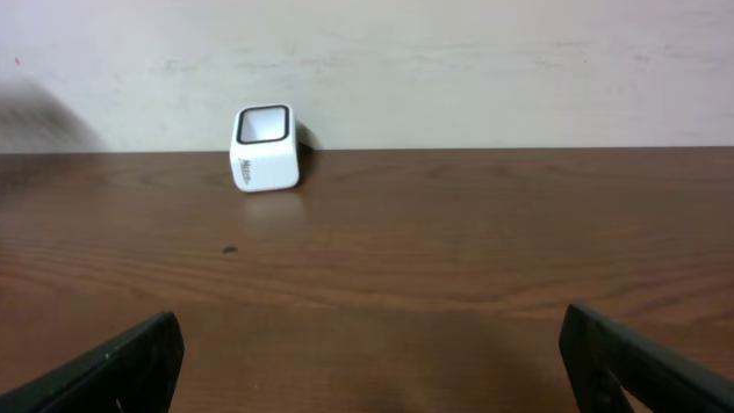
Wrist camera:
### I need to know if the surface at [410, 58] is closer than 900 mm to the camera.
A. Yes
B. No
A

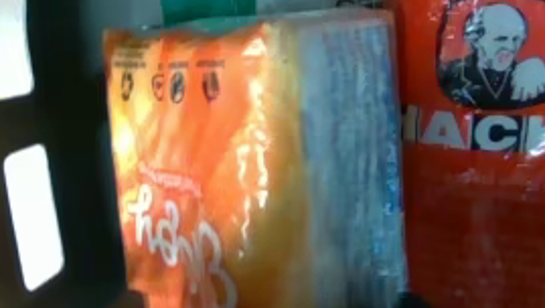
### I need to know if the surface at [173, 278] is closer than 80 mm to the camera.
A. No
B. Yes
A

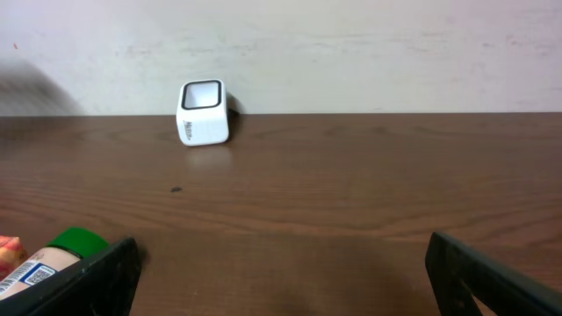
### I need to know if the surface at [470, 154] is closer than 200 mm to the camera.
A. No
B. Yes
A

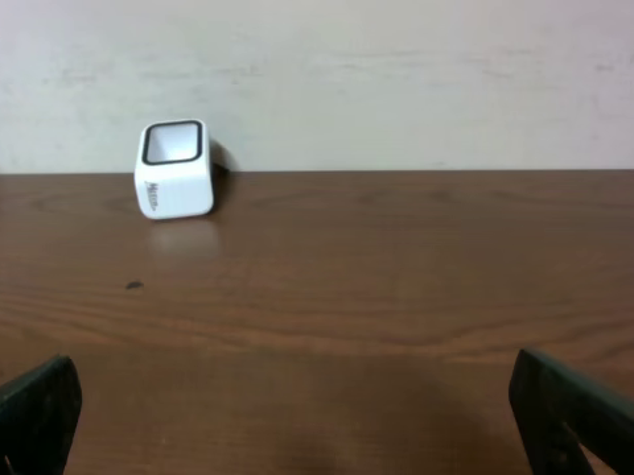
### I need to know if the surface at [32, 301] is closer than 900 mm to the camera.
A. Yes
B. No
A

